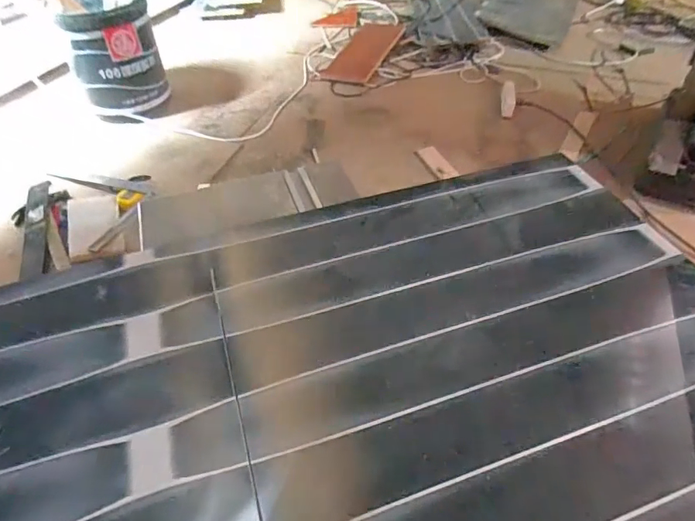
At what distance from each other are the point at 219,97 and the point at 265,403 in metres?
1.21

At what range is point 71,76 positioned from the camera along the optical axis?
136.0cm

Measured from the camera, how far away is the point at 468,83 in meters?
1.45

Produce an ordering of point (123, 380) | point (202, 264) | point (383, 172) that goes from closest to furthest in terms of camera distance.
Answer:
point (123, 380) → point (202, 264) → point (383, 172)

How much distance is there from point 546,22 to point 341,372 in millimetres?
1699

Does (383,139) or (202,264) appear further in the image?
(383,139)

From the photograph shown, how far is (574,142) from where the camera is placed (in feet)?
4.09

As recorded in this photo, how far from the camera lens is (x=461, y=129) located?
1.28 metres

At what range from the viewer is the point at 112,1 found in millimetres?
1279

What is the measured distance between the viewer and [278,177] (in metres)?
0.69

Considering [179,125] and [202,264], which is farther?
[179,125]

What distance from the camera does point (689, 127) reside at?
955mm

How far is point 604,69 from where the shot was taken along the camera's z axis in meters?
1.48

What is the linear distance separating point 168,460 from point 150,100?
46.68 inches

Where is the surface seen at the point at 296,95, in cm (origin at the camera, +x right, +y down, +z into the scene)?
(-15.4, -50.1, 143.0)

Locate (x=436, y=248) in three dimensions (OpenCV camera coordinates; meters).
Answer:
(0.108, -0.015, 0.575)

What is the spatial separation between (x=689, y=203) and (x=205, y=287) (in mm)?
1011

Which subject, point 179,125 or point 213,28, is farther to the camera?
point 213,28

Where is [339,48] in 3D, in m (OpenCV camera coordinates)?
(-0.028, -0.724, 1.607)

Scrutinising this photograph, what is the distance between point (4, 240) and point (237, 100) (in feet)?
2.33

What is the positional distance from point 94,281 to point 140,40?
0.96 metres

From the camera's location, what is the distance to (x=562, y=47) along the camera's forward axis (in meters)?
1.59

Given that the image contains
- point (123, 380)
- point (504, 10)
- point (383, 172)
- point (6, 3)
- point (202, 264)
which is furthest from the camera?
point (6, 3)
